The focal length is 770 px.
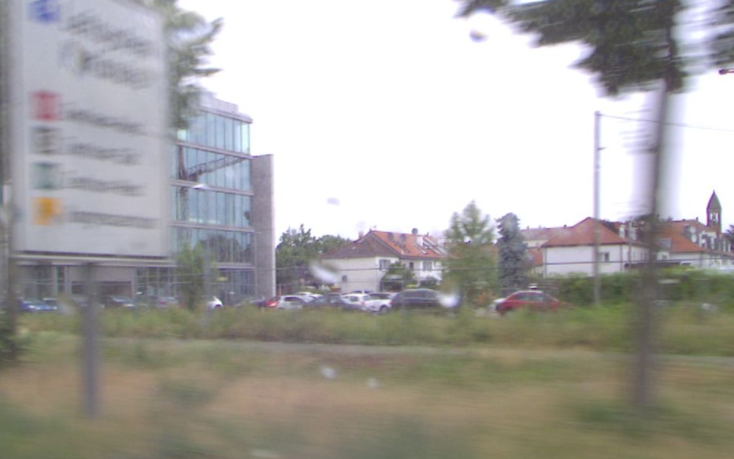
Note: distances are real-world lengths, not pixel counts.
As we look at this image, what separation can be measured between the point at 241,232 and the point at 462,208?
39463mm

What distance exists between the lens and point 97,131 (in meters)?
8.41

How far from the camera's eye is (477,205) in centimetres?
3853

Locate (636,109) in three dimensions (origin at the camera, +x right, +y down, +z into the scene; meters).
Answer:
(2.70, -1.15, 8.21)

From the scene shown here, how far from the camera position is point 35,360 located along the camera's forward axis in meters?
13.7

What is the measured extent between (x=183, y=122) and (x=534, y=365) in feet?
22.5

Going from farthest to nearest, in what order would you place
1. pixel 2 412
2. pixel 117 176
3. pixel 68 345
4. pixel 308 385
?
pixel 68 345
pixel 308 385
pixel 117 176
pixel 2 412

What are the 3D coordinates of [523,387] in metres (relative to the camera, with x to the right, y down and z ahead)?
(2.08, 2.04, 10.44)

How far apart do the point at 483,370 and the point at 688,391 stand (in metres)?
2.97

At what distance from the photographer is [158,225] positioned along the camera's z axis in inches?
362

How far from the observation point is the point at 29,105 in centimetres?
760

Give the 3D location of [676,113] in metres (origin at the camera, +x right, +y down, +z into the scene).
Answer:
(3.10, -1.10, 8.23)

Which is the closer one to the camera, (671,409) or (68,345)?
(671,409)

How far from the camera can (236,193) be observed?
73919 millimetres

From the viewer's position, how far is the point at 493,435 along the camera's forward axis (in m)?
8.03

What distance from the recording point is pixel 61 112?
7.95 m

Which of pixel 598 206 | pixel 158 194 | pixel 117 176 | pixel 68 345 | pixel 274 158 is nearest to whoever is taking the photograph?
pixel 117 176

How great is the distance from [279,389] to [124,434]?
11.1ft

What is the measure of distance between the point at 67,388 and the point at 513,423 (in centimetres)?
568

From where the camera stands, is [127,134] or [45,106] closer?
[45,106]

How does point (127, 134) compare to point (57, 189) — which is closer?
point (57, 189)

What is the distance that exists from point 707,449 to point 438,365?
19.6 ft

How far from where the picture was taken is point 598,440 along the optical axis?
24.4 feet
